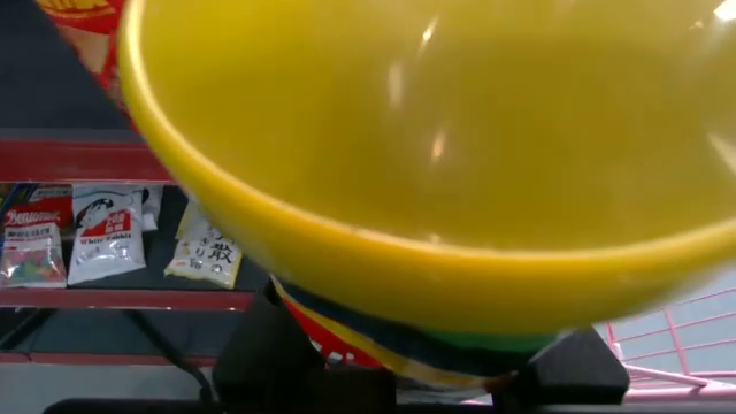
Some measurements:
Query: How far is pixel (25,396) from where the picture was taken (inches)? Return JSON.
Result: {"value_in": 41.3}
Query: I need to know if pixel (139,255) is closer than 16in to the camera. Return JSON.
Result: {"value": false}
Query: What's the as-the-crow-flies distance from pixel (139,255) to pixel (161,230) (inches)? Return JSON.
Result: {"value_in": 2.5}
